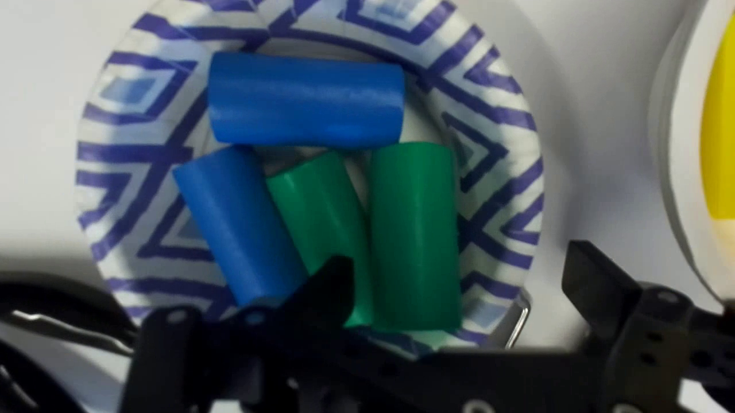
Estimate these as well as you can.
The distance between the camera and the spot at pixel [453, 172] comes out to 14.6 cm.
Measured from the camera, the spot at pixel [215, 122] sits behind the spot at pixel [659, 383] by 5.5 cm.
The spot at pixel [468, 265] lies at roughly 15.4 cm from the camera.
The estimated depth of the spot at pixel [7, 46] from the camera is 16.3 cm.
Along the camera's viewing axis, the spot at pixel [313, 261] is 14.9 cm out.
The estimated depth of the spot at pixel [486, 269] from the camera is 14.7 cm.
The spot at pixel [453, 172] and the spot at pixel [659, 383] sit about 8.6 cm from each other.
